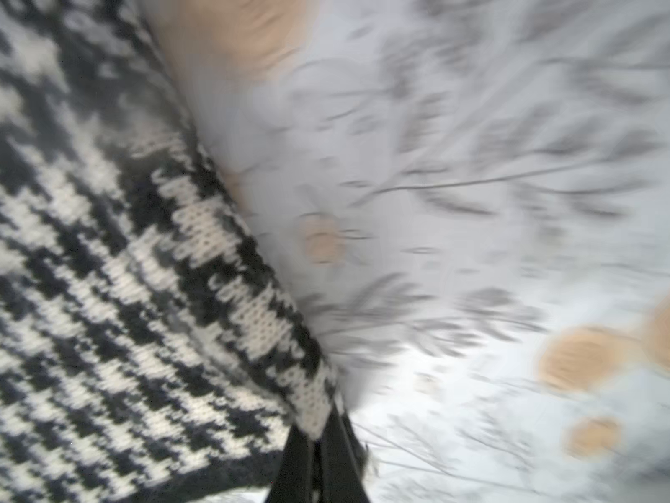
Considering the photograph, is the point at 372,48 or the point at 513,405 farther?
the point at 513,405

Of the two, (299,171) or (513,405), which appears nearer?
(299,171)

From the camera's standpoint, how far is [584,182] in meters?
0.093

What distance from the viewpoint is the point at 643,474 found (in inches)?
5.22

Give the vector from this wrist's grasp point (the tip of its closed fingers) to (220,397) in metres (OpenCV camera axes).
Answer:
(-0.040, 0.004, 0.016)

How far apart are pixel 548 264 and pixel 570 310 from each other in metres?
0.020

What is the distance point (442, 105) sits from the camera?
85mm

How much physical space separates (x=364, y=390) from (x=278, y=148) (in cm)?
9.4

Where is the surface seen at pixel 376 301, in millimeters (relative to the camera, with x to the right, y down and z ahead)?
(15, 17, 105)

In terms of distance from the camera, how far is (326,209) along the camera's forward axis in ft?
0.309

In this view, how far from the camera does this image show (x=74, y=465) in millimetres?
123

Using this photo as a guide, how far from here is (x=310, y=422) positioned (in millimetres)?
79

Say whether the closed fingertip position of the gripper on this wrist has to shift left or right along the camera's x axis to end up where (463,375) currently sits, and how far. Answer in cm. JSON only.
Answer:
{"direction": "right", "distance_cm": 5.7}

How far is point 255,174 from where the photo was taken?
0.295 ft

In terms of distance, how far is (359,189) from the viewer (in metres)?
0.092

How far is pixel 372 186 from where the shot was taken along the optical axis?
0.302ft

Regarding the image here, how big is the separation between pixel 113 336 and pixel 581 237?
166 mm

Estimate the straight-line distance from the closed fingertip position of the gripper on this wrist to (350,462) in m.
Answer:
0.030

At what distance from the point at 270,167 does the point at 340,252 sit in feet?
0.115

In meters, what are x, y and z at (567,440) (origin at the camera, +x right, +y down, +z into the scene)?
(0.098, 0.075, 0.127)

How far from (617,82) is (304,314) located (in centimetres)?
11.5

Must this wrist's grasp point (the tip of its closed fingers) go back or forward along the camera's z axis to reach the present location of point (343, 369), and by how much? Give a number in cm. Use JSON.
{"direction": "forward", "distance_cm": 1.9}

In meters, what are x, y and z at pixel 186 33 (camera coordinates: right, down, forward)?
(-0.042, -0.058, 0.077)

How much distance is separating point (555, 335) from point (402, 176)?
3.19 inches

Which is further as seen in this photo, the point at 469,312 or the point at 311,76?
the point at 469,312
